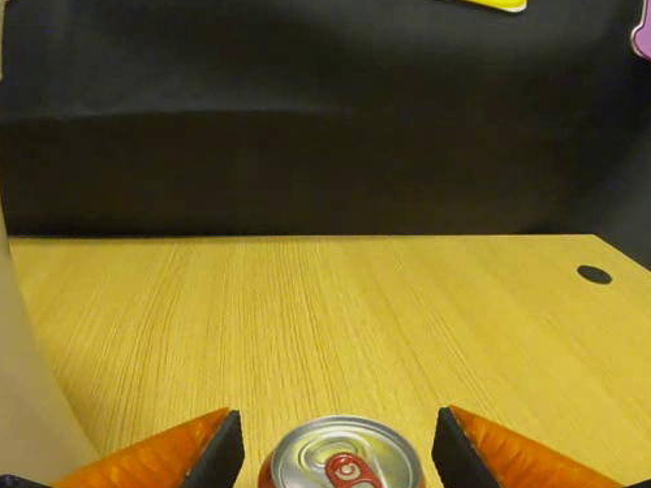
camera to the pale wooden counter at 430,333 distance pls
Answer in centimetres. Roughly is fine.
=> Depth: 34cm.
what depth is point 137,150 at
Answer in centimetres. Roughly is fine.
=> Roughly 40cm.
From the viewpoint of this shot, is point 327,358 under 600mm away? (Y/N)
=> Y
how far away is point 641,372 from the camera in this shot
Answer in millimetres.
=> Around 285mm.
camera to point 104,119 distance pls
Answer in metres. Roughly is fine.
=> Looks like 0.37m.
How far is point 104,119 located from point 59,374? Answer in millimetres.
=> My estimate is 281mm.
